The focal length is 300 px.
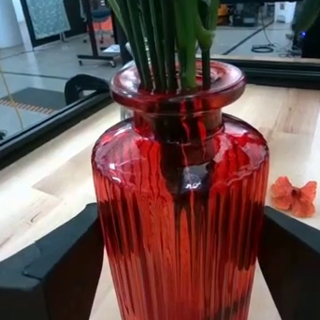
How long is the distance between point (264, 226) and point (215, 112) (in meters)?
0.04

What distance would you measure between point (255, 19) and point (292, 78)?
4.71 m

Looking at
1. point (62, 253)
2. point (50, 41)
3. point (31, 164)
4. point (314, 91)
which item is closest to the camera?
point (62, 253)

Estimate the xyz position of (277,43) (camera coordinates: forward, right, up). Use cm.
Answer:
(372.4, 142.4, 141.5)

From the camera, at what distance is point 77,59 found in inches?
175.57

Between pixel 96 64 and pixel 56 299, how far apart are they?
4327 millimetres

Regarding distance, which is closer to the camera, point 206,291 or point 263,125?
point 206,291

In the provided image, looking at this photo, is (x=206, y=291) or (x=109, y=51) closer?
(x=206, y=291)

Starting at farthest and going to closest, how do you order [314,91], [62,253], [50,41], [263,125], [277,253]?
[50,41], [314,91], [263,125], [277,253], [62,253]

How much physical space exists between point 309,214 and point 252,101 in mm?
228

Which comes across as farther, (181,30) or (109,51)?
(109,51)

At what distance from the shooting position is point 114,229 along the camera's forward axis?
88 mm

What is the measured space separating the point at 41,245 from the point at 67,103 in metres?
0.41

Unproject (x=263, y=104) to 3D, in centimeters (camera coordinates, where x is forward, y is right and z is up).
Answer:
(40.2, 13.5, 7.3)

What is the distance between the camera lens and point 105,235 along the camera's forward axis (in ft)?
0.31

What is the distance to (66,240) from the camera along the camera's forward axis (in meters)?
0.07

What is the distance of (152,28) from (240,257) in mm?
68

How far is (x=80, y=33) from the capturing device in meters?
5.75

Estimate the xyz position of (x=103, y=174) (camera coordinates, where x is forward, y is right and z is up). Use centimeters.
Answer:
(8.3, -1.6, -0.4)

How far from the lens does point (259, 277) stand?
17.8 cm

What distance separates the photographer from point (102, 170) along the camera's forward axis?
8.4cm

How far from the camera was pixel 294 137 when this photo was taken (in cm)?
32.1

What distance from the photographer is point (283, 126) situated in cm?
34.5
